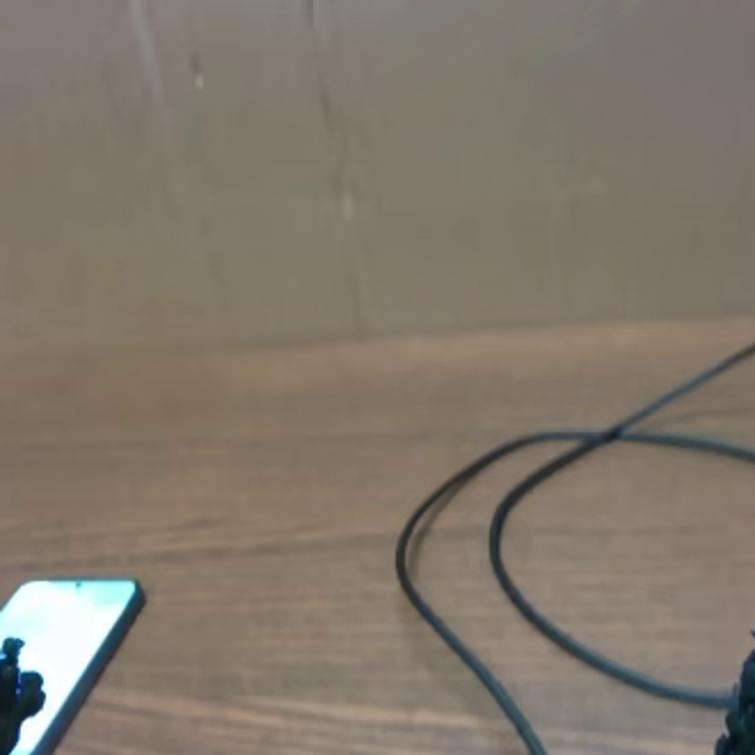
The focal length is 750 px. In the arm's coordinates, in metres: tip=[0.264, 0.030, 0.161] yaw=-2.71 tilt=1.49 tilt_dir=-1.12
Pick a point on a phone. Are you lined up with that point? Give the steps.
Phone: at (69, 616)
Going straight down, the gripper lands: below the picture
Error right in the picture ≈ -0.186 m
Error up in the picture ≈ 0.206 m
Picture right, in the arm's axes = (cos(yaw), sin(yaw)) = (cos(-2.71), sin(-2.71)) = (-0.908, -0.418)
Picture up, in the arm's axes = (-sin(yaw), cos(yaw)) = (0.418, -0.908)
Move = error right · picture right + error up · picture up = -0.186 · (-0.908, -0.418) + 0.206 · (0.418, -0.908) = (0.255, -0.109) m
Goal = tip + move = (0.264, 0.030) + (0.255, -0.109) = (0.519, -0.079) m
Distance to move = √(0.255² + (-0.109)²) = 0.277 m
Lined up (within 0.02 m)? 0.277 ≥ 0.02, so no
